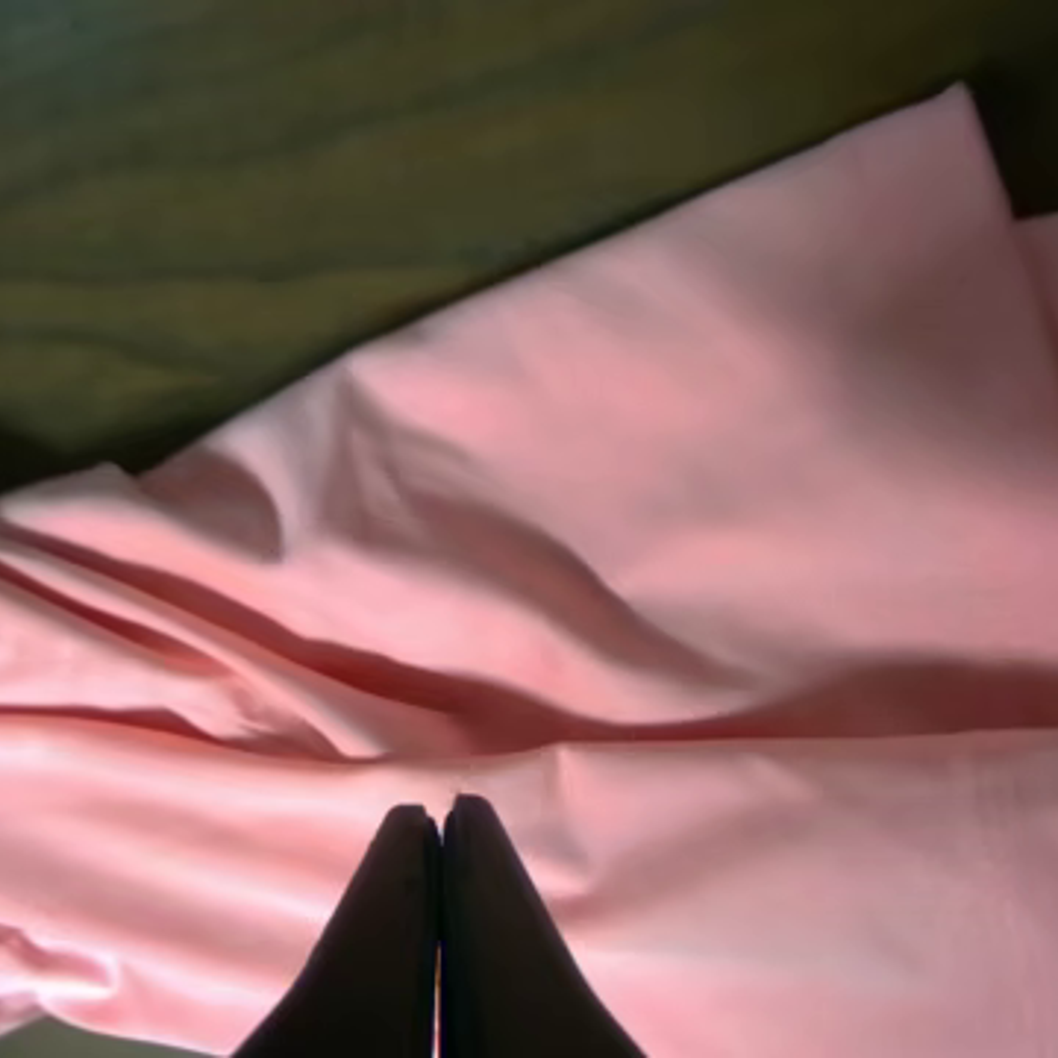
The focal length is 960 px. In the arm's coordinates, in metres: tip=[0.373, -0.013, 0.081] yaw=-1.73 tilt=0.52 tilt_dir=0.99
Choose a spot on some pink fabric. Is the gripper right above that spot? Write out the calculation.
Pink fabric: pixel (756, 556)
Going straight down, the gripper lands at: (670, 619)
Gap right in the picture ≈ 0.015 m
Gap up in the picture ≈ 0.015 m
Picture right, in the arm's axes = (cos(yaw), sin(yaw)) = (cos(-1.73), sin(-1.73)) = (-0.159, -0.987)
Picture up, in the arm's axes = (-sin(yaw), cos(yaw)) = (0.987, -0.159)
Move = gap right · picture right + gap up · picture up = 0.015 · (-0.159, -0.987) + 0.015 · (0.987, -0.159) = (0.012, -0.017) m
Goal = tip + move = (0.373, -0.013) + (0.012, -0.017) = (0.385, -0.030) m
Distance to move = √(0.012² + (-0.017)²) = 0.021 m
Lined up (within 0.02 m)? 0.021 ≥ 0.02, so no
